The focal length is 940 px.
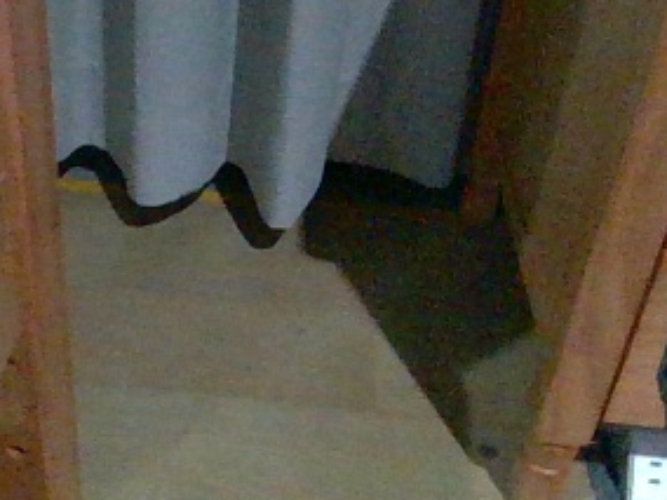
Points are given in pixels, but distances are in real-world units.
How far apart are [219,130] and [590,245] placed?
0.45 metres

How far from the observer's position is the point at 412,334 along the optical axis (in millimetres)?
871

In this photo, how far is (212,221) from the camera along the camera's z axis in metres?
0.97

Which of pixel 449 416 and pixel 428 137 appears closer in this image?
pixel 449 416

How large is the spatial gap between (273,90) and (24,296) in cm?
44.5

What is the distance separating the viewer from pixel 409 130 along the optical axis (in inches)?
38.76

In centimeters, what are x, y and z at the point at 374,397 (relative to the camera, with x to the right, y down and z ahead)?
(3.2, 12.1, 80.8)

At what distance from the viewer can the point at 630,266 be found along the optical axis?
0.57 m

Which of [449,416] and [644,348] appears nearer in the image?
[644,348]

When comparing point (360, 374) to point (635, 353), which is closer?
point (635, 353)

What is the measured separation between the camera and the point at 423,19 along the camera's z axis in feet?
2.96

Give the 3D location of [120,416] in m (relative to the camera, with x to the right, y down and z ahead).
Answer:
(-0.172, 0.134, 0.758)

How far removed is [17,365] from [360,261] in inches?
19.11

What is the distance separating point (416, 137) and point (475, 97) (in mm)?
71

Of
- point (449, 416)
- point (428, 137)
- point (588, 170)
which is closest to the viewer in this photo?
point (588, 170)

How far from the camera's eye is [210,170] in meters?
0.93

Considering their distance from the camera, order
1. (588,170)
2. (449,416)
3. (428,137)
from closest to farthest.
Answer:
(588,170) < (449,416) < (428,137)

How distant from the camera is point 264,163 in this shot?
924mm

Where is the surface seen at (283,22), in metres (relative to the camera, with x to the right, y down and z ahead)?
(-0.045, -0.203, 0.823)

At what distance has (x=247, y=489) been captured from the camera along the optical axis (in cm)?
72.2

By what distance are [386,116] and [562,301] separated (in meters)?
0.40

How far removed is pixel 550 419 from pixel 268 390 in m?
0.23

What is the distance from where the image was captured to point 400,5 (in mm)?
904
